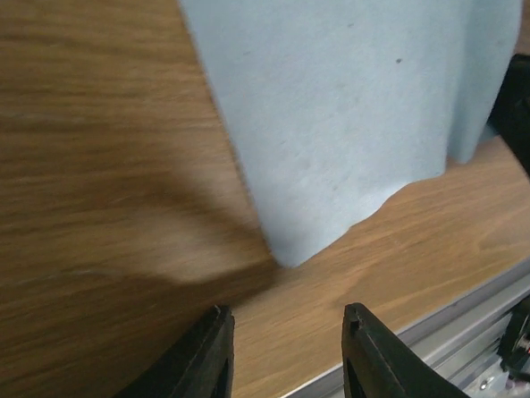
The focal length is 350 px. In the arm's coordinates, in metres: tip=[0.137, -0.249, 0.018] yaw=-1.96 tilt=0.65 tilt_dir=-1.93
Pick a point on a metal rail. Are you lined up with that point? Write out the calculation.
Metal rail: pixel (464, 326)
Going straight down, the gripper lands at: (262, 303)
Error right in the image ~ 0.161 m
Error up in the image ~ -0.108 m
Image right, in the arm's axes = (cos(yaw), sin(yaw)) = (cos(-1.96), sin(-1.96)) = (-0.379, -0.925)
Image up, in the arm's axes = (-sin(yaw), cos(yaw)) = (0.925, -0.379)
Move = error right * image right + error up * image up = 0.161 * (-0.379, -0.925) + (-0.108) * (0.925, -0.379) = (-0.161, -0.108) m
Goal = tip + move = (0.137, -0.249) + (-0.161, -0.108) = (-0.024, -0.357) m
Distance to move = sqrt((-0.161)**2 + (-0.108)**2) = 0.194 m
Lined up (within 0.02 m)? 0.194 >= 0.02, so no
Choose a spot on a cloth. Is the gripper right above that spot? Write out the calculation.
Cloth: pixel (357, 117)
Going straight down, the gripper lands at: (262, 303)
Error right in the image ~ 0.033 m
Error up in the image ~ 0.050 m
Image right, in the arm's axes = (cos(yaw), sin(yaw)) = (cos(-1.96), sin(-1.96)) = (-0.379, -0.925)
Image up, in the arm's axes = (-sin(yaw), cos(yaw)) = (0.925, -0.379)
Move = error right * image right + error up * image up = 0.033 * (-0.379, -0.925) + 0.050 * (0.925, -0.379) = (0.034, -0.049) m
Goal = tip + move = (0.137, -0.249) + (0.034, -0.049) = (0.171, -0.298) m
Distance to move = sqrt(0.034**2 + (-0.049)**2) = 0.060 m
Lined up (within 0.02 m)? 0.060 >= 0.02, so no
